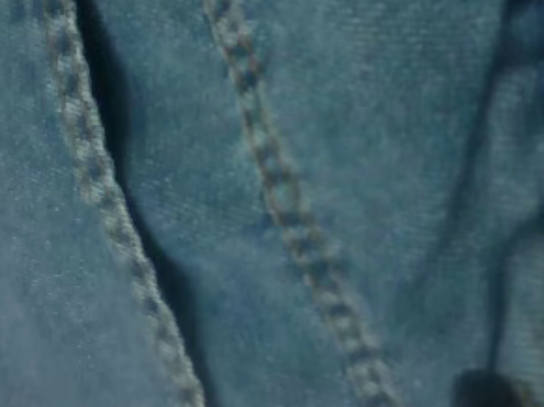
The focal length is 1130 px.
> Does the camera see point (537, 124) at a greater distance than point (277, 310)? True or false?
False
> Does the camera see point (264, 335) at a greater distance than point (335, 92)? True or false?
True
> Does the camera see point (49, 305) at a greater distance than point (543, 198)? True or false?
True
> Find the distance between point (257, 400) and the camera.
Approximately 19 centimeters
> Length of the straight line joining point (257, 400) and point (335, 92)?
Approximately 6 centimeters
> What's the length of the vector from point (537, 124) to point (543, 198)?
Approximately 1 centimeter
